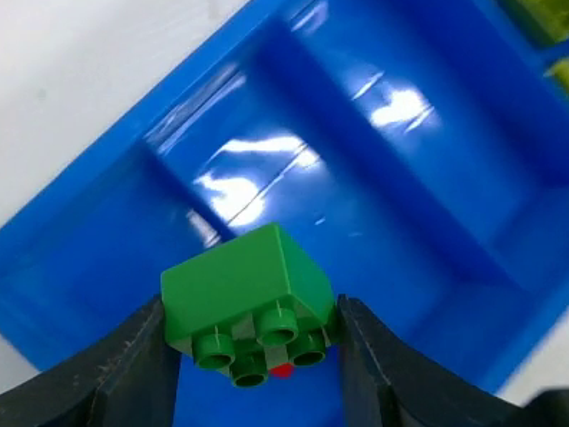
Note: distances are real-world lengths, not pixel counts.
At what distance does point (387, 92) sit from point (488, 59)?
0.183ft

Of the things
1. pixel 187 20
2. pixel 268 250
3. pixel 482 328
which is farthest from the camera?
pixel 187 20

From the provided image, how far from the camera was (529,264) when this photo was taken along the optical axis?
292 millimetres

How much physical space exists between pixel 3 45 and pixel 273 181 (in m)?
0.152

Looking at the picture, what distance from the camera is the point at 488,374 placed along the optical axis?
0.247 m

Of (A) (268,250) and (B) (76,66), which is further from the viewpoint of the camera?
(B) (76,66)

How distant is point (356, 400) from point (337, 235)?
0.681 feet

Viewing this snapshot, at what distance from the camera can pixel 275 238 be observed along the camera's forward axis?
12.5 centimetres

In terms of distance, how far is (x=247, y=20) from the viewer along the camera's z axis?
22.6 cm

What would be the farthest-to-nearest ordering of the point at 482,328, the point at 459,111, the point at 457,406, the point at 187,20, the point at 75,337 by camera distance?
the point at 459,111
the point at 187,20
the point at 482,328
the point at 75,337
the point at 457,406

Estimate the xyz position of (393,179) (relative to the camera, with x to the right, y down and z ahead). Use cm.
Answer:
(5.8, -1.8, 29.8)

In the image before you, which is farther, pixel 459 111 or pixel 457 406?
pixel 459 111

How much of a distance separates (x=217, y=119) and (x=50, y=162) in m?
0.088

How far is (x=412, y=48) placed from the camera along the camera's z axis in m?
0.327

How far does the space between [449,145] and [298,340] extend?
0.759 ft

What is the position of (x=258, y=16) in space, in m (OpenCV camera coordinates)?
(-0.010, -0.078, 0.227)

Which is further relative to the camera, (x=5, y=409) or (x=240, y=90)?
(x=240, y=90)

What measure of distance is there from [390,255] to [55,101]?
0.198 meters

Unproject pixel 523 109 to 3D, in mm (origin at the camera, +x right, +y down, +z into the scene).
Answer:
(133, -57, 312)

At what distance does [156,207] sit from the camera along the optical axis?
29.4 centimetres

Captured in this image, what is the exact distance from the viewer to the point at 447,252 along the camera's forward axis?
1.035 feet

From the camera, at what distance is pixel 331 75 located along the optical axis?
0.266 metres

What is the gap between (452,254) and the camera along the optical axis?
1.022 ft
